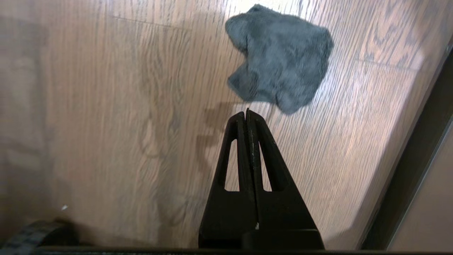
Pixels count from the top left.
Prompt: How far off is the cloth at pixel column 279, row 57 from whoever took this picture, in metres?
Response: About 0.29 m

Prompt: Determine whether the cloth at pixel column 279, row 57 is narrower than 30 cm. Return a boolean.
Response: True

